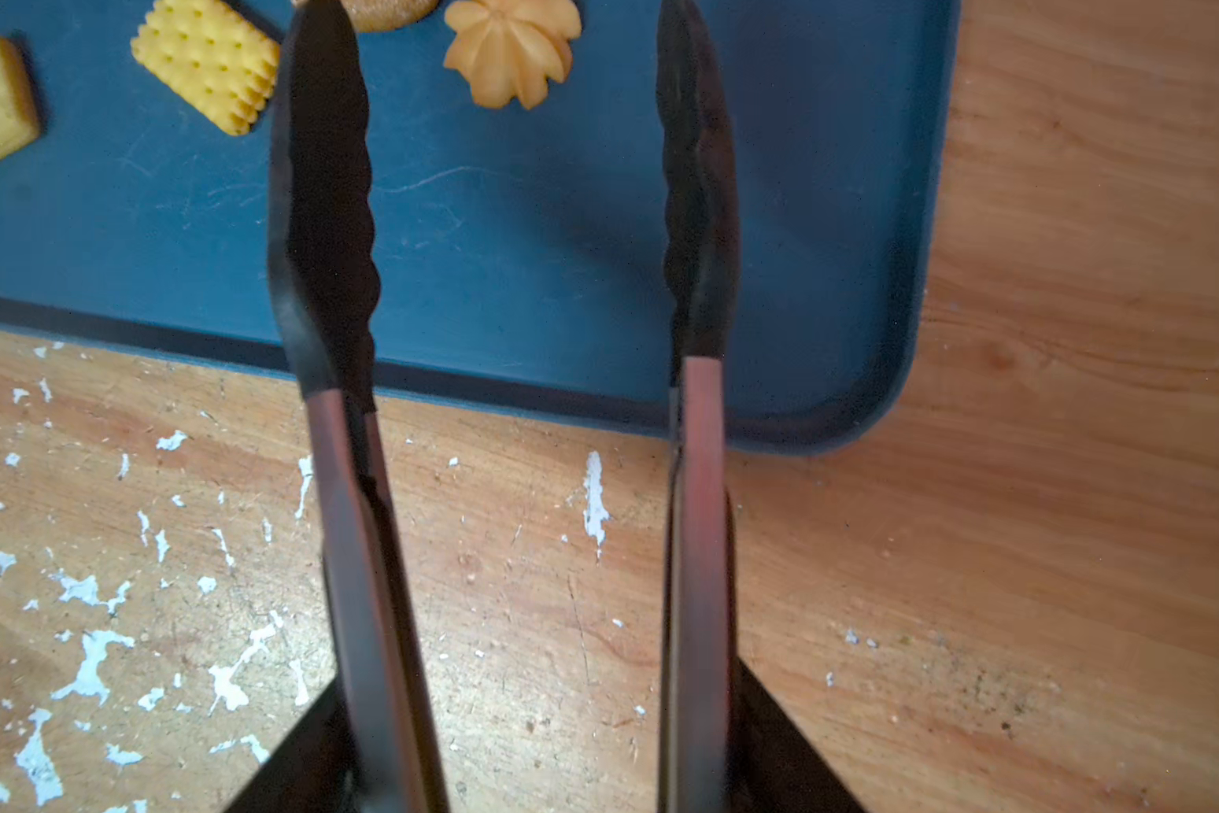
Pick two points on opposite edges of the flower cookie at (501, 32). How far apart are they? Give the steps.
True size ≈ 3.9 cm
Endpoints: (464, 0), (559, 82)
Size in pixels = √((559 - 464)² + (82 - 0)²) = 125 px
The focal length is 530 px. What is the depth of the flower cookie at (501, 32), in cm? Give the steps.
Distance = focal length · true size / size in pixels = 530 · 3.9 / 125 = 16.5 cm
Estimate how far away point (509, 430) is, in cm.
18.3
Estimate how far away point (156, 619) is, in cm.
19.2
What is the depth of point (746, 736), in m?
0.074
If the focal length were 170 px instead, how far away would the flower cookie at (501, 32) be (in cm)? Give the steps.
Distance = focal length · true size / size in pixels = 170 · 3.9 / 125 = 5.3 cm
